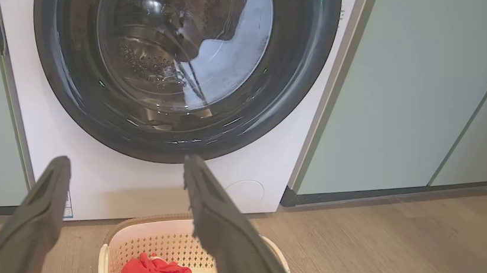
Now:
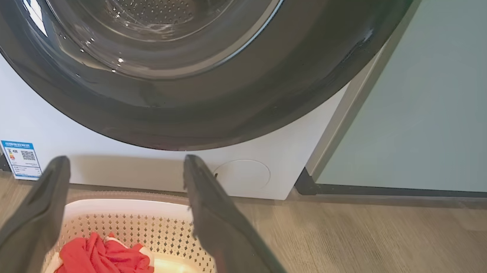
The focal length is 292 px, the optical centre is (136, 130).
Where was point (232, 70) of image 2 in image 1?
[241, 113]
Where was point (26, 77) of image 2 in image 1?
[83, 128]
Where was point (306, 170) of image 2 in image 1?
[288, 186]
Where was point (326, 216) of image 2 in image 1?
[308, 221]
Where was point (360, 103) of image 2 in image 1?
[323, 130]
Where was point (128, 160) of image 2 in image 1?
[153, 192]
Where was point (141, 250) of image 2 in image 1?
[179, 265]
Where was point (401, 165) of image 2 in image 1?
[355, 172]
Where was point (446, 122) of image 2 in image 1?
[379, 137]
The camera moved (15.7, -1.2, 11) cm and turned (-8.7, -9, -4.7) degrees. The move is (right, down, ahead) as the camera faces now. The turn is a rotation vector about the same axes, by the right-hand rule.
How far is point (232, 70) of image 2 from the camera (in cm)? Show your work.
In image 1: (241, 113)
Lens distortion: small
With the camera's turn undone = (241, 113) rotated by (8.7, 9, 4.7) degrees = (302, 76)
Shift in x = 302 - 232 = 70 px
Pixels from centre = 302 - 136 = 166 px
Depth = (focal length * move right - pixels from centre * move ahead) / shift = (292 * 15.7 - 166 * 11) / 70 = (4584.4 - 1826) / 70 = 2758.4 / 70 = 39.4 cm
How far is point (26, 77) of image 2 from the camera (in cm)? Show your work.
In image 1: (83, 128)
Lens distortion: small
With the camera's turn undone = (83, 128) rotated by (8.7, 9, 4.7) degrees = (131, 81)
Shift in x = 131 - 26 = 105 px
Pixels from centre = 131 - 136 = -5 px
Depth = (focal length * move right - pixels from centre * move ahead) / shift = (292 * 15.7 - (-5) * 11) / 105 = (4584.4 - (-55)) / 105 = 4639.4 / 105 = 44.2 cm
